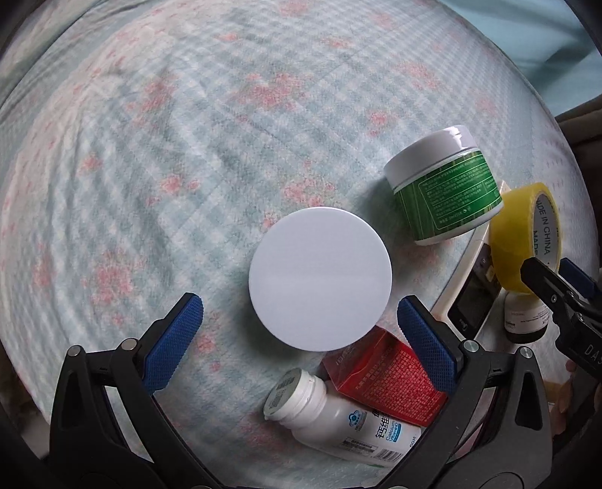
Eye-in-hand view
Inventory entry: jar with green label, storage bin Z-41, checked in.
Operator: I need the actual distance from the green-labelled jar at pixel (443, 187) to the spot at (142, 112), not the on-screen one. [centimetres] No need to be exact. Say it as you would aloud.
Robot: twenty-two centimetres
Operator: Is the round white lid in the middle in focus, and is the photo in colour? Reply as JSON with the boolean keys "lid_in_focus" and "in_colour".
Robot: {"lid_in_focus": true, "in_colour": true}
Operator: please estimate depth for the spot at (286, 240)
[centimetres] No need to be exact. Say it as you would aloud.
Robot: ten centimetres
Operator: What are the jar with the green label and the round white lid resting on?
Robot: a patterned cloth
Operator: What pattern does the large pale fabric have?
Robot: pink flowers over blue-and-white checks
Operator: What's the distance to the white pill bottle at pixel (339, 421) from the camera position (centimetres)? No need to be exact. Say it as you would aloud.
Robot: nine centimetres
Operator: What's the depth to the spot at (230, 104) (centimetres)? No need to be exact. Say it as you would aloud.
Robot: fifteen centimetres
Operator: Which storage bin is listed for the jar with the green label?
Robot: Z-41
